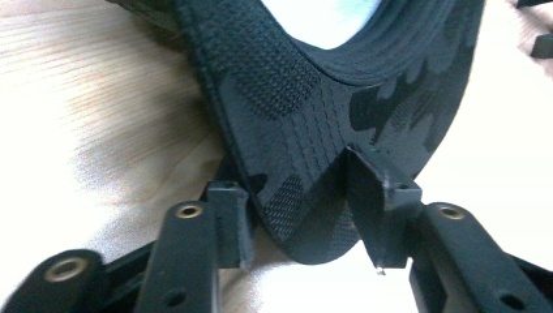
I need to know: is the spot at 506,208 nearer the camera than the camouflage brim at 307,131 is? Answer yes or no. no
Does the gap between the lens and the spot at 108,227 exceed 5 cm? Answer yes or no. yes
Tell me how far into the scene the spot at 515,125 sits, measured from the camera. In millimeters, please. Estimated at 220 mm.
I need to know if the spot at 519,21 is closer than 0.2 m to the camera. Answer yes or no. no
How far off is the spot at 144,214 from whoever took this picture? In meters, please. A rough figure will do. Approximately 0.11 m.
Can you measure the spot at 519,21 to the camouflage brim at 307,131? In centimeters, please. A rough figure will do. It comes to 37 cm.
